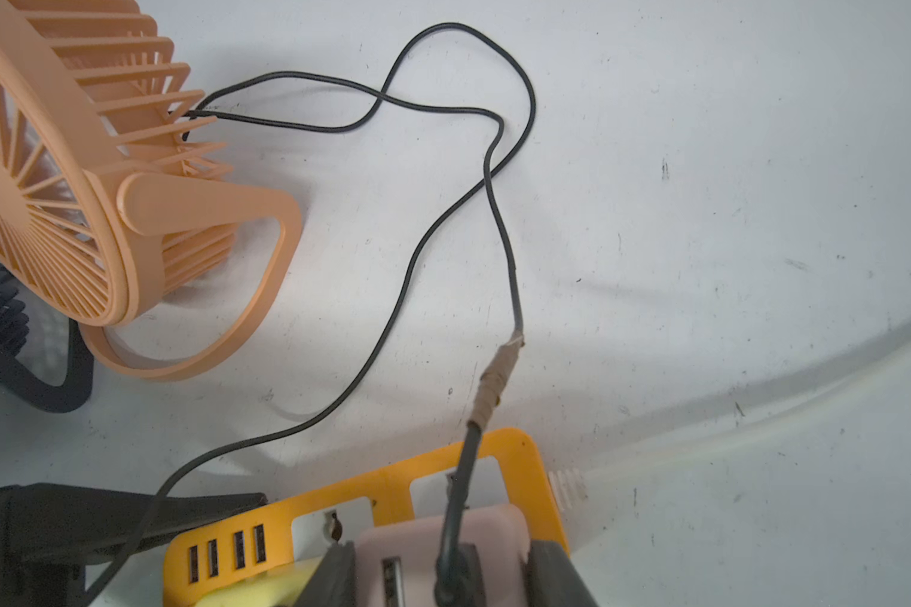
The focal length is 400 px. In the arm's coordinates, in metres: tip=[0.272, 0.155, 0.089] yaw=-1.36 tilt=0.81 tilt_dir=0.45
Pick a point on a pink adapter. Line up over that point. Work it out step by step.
Pink adapter: at (497, 575)
Spot straight below the gripper: (431, 558)
Offset right in the image: about 0.016 m
Offset up in the image: about 0.000 m
Image right, in the arm's axes = (cos(yaw), sin(yaw)) = (cos(-1.36), sin(-1.36)) = (0.209, -0.978)
Image up, in the arm's axes = (-sin(yaw), cos(yaw)) = (0.978, 0.209)
Move = offset right * image right + offset up * image up = 0.016 * (0.209, -0.978) + 0.000 * (0.978, 0.209) = (0.003, -0.016) m
Target = tip + move = (0.272, 0.155) + (0.003, -0.016) = (0.275, 0.139) m
Distance to move = sqrt(0.003^2 + (-0.016)^2) = 0.016 m
Lined up to begin with (within 0.02 m)? 0.016 < 0.02, so yes
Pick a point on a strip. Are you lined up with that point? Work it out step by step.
Strip: at (392, 483)
Spot straight below the gripper: (431, 558)
Offset right in the image: about -0.026 m
Offset up in the image: about 0.013 m
Image right, in the arm's axes = (cos(yaw), sin(yaw)) = (cos(-1.36), sin(-1.36)) = (0.209, -0.978)
Image up, in the arm's axes = (-sin(yaw), cos(yaw)) = (0.978, 0.209)
Move = offset right * image right + offset up * image up = -0.026 * (0.209, -0.978) + 0.013 * (0.978, 0.209) = (0.007, 0.028) m
Target = tip + move = (0.272, 0.155) + (0.007, 0.028) = (0.279, 0.183) m
Distance to move = sqrt(0.007^2 + 0.028^2) = 0.029 m
Lined up (within 0.02 m)? 0.029 >= 0.02, so no
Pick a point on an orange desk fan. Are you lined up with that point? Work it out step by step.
Orange desk fan: at (1, 141)
Spot straight below the gripper: (431, 558)
Offset right in the image: about -0.147 m
Offset up in the image: about 0.117 m
Image right, in the arm's axes = (cos(yaw), sin(yaw)) = (cos(-1.36), sin(-1.36)) = (0.209, -0.978)
Image up, in the arm's axes = (-sin(yaw), cos(yaw)) = (0.978, 0.209)
Move = offset right * image right + offset up * image up = -0.147 * (0.209, -0.978) + 0.117 * (0.978, 0.209) = (0.084, 0.168) m
Target = tip + move = (0.272, 0.155) + (0.084, 0.168) = (0.356, 0.323) m
Distance to move = sqrt(0.084^2 + 0.168^2) = 0.188 m
Lined up (within 0.02 m)? 0.188 >= 0.02, so no
